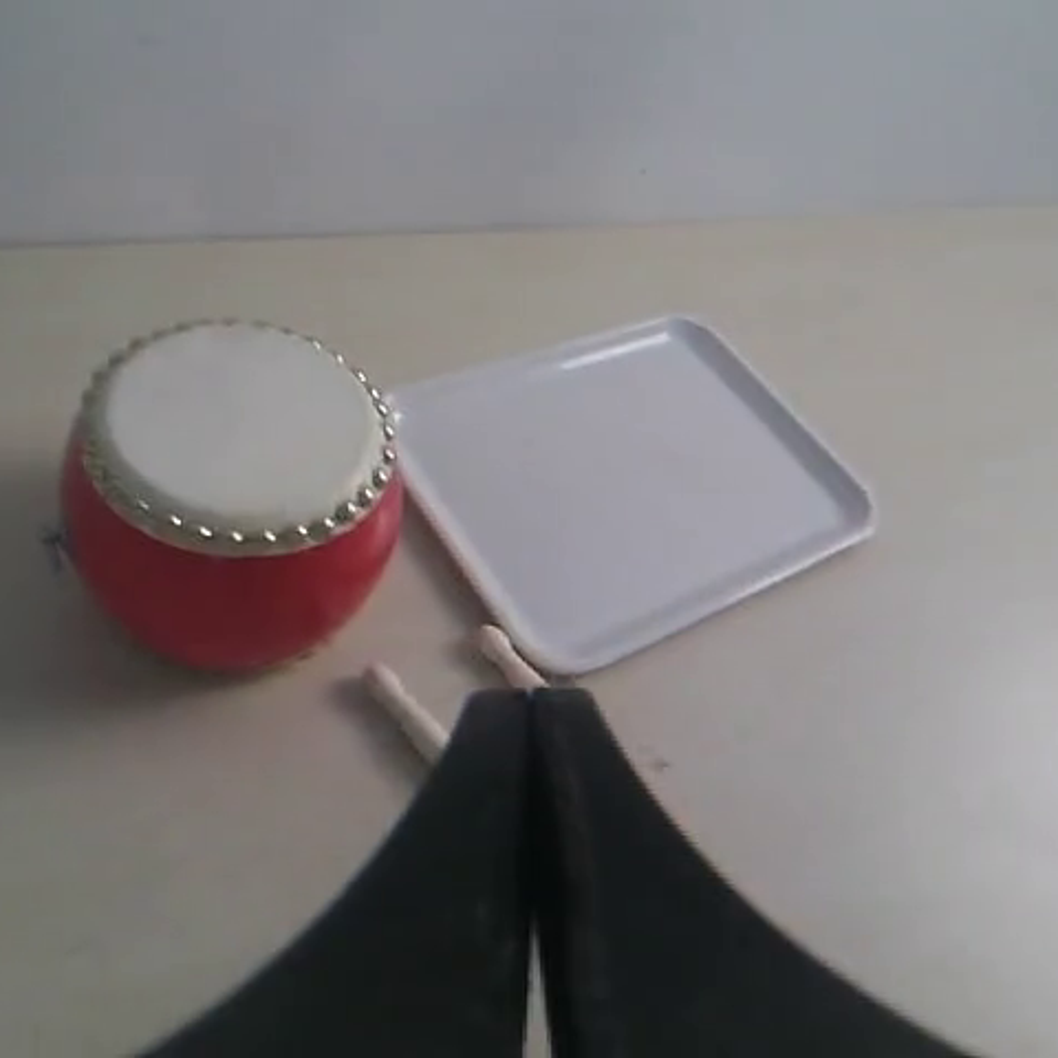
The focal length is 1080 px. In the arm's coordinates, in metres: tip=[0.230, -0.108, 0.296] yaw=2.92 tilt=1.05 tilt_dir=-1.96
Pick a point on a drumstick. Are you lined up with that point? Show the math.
Drumstick: at (494, 644)
Where the gripper would land if lowered straight down: below the image
Offset right in the image ≈ 0.079 m
Offset up in the image ≈ 0.205 m
Image right, in the arm's axes = (cos(yaw), sin(yaw)) = (cos(2.92), sin(2.92)) = (-0.976, 0.220)
Image up, in the arm's axes = (-sin(yaw), cos(yaw)) = (-0.220, -0.976)
Move = offset right × image right + offset up × image up = 0.079 × (-0.976, 0.220) + 0.205 × (-0.220, -0.976) = (-0.122, -0.183) m
New position = tip + move = (0.230, -0.108) + (-0.122, -0.183) = (0.108, -0.291) m
Distance to move = √((-0.122)² + (-0.183)²) = 0.220 m
Lined up (within 0.02 m)? 0.220 ≥ 0.02, so no
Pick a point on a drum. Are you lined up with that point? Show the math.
Drum: at (236, 497)
Where the gripper would land if lowered straight down: below the image
Offset right in the image ≈ -0.046 m
Offset up in the image ≈ 0.198 m
Image right, in the arm's axes = (cos(yaw), sin(yaw)) = (cos(2.92), sin(2.92)) = (-0.976, 0.220)
Image up, in the arm's axes = (-sin(yaw), cos(yaw)) = (-0.220, -0.976)
Move = offset right × image right + offset up × image up = -0.046 × (-0.976, 0.220) + 0.198 × (-0.220, -0.976) = (0.001, -0.203) m
New position = tip + move = (0.230, -0.108) + (0.001, -0.203) = (0.231, -0.311) m
Distance to move = √(0.001² + (-0.203)²) = 0.203 m
Lined up (within 0.02 m)? 0.203 ≥ 0.02, so no
